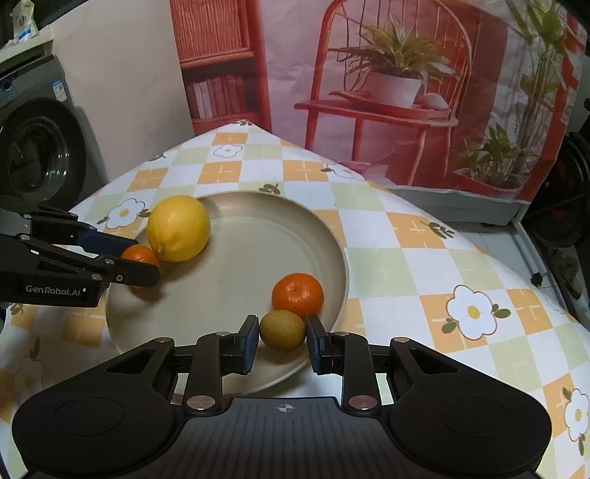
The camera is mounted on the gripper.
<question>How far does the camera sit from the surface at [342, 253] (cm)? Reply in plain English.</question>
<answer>Close to 21.0 centimeters.</answer>
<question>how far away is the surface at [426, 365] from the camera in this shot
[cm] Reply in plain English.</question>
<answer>Depth: 7.5 centimeters.</answer>
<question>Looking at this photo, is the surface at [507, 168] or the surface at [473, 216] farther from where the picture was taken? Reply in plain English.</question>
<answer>I think the surface at [473, 216].</answer>
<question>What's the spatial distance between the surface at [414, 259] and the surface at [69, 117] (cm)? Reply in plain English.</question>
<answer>Approximately 122.3 centimeters.</answer>
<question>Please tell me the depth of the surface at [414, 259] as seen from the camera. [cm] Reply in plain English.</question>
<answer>Maybe 24.3 centimeters.</answer>
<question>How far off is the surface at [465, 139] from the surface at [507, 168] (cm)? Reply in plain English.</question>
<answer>23.6 centimeters or so.</answer>
